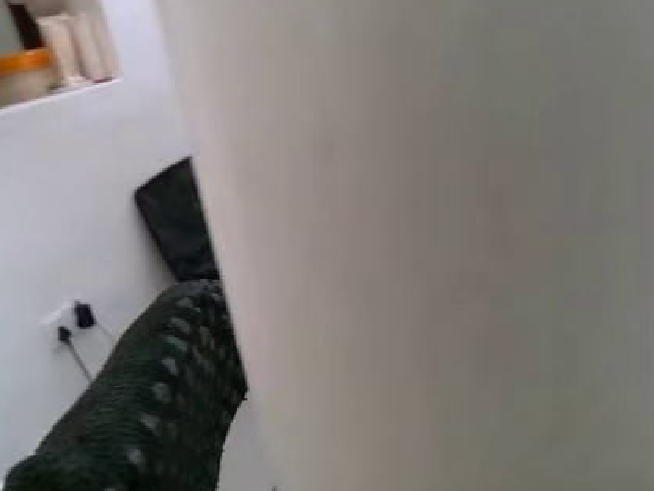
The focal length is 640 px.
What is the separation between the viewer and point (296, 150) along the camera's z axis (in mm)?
50

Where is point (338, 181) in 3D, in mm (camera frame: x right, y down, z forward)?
(1, -5, 49)

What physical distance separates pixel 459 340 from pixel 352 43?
0.024m

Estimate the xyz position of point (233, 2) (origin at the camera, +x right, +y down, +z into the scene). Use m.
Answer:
(-0.007, -0.018, 0.048)

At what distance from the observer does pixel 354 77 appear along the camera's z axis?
0.047m

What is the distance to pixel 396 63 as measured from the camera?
4.6 cm

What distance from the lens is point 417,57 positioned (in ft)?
0.150

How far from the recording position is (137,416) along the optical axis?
0.061 meters

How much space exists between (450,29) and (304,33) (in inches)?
0.41

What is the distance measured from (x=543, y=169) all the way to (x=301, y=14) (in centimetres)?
2.1

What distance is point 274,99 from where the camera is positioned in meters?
0.049

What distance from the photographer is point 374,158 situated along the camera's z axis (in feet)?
0.158

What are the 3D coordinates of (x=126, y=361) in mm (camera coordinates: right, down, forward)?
(-26, 15, 80)

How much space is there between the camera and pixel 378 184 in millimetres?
49

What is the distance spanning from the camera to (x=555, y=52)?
0.147ft
